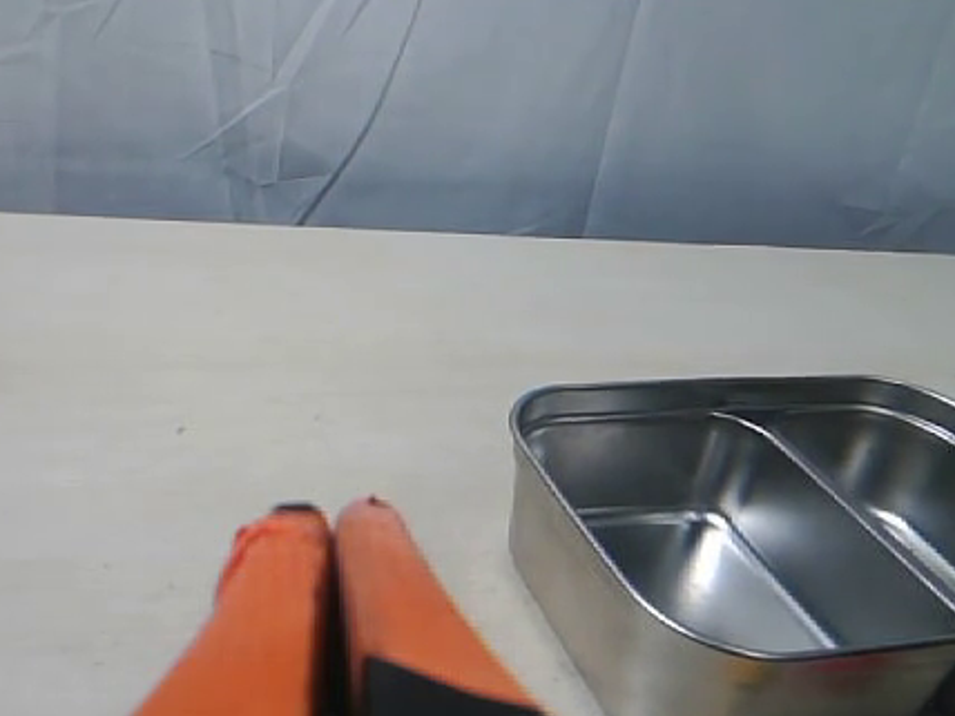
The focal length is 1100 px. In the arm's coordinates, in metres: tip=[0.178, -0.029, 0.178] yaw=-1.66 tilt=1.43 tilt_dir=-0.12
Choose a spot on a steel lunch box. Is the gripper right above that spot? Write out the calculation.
Steel lunch box: pixel (654, 659)
Spot straight below the gripper: below the image
Error right in the image ≈ 0.133 m
Error up in the image ≈ 0.158 m
Image right, in the arm's axes = (cos(yaw), sin(yaw)) = (cos(-1.66), sin(-1.66)) = (-0.089, -0.996)
Image up, in the arm's axes = (-sin(yaw), cos(yaw)) = (0.996, -0.089)
Move = error right × image right + error up × image up = 0.133 × (-0.089, -0.996) + 0.158 × (0.996, -0.089) = (0.146, -0.147) m
New position = tip + move = (0.178, -0.029) + (0.146, -0.147) = (0.324, -0.176) m
Distance to move = √(0.146² + (-0.147)²) = 0.207 m
Lined up (within 0.02 m)? 0.207 ≥ 0.02, so no
